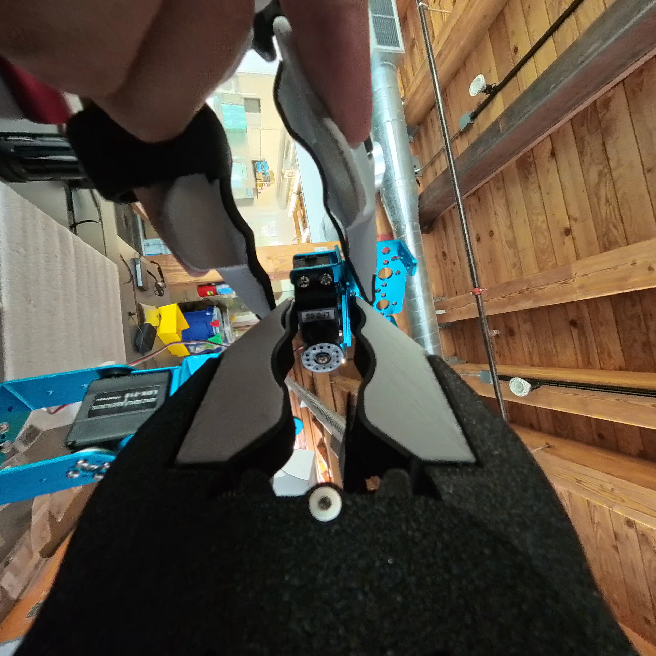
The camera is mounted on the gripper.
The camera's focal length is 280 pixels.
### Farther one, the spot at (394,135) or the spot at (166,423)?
The spot at (394,135).

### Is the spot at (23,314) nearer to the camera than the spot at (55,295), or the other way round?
The spot at (23,314).

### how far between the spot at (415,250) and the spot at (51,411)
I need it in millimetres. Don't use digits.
Two thousand six hundred sixty-five millimetres.

